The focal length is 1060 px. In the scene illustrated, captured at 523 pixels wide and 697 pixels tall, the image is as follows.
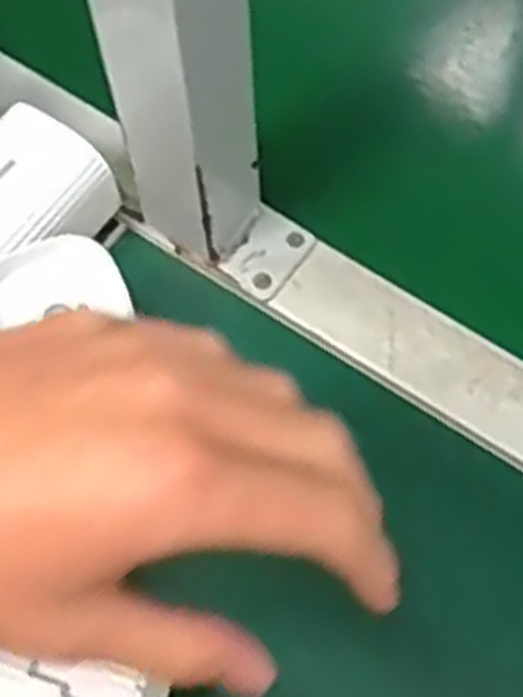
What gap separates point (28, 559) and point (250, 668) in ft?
0.224

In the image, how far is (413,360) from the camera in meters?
0.447

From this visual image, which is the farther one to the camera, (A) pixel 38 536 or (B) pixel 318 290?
(B) pixel 318 290

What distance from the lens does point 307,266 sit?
46.9cm

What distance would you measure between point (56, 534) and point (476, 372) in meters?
0.263

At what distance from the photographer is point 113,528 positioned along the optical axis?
0.220 meters

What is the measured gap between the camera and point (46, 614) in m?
0.231

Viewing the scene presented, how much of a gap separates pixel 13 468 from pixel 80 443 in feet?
0.048

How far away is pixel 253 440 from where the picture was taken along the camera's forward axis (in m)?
0.240

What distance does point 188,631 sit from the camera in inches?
9.82

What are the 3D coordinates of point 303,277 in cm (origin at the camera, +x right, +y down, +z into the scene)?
(1.9, -3.1, 46.7)

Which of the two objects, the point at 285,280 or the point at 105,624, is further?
the point at 285,280

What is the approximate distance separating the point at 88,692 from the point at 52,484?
0.149m

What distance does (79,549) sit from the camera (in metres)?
0.221

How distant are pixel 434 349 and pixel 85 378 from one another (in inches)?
9.40

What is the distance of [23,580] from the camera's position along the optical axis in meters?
0.225

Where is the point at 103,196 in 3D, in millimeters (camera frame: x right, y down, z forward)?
(-68, -65, 460)

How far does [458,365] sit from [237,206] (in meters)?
0.118

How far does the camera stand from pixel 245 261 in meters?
0.468

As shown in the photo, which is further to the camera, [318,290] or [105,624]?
[318,290]

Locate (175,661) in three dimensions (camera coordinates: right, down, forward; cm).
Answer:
(-2.0, 7.4, 25.0)
